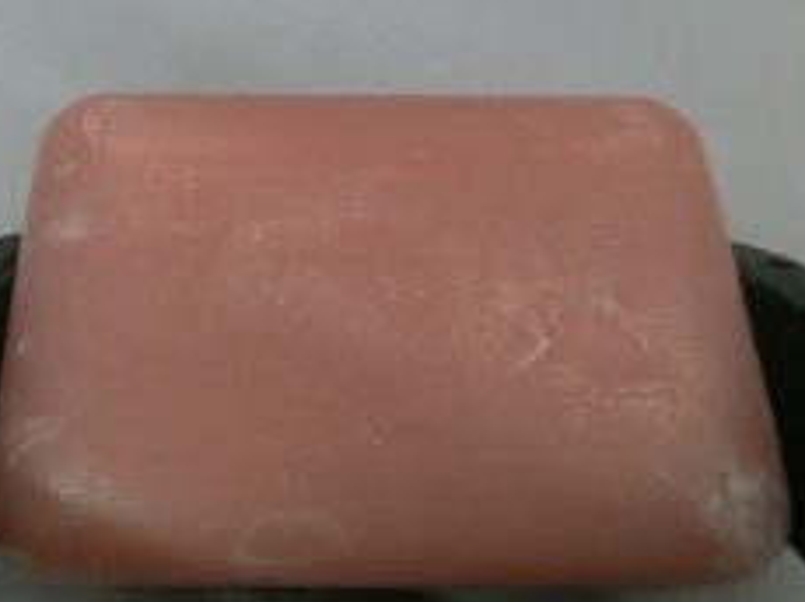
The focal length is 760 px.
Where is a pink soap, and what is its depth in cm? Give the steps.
Position in the image: (383, 369)
Opposite edges: (8, 339), (750, 339)
Size in pixels = 750 - 8 = 742 px
Real size: about 6.9 cm
Distance = focal length * real size / size in pixels = 760 * 6.9 / 742 = 7.1 cm
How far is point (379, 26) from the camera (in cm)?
12.5
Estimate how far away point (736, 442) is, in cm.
6.5
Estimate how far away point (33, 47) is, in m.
0.124
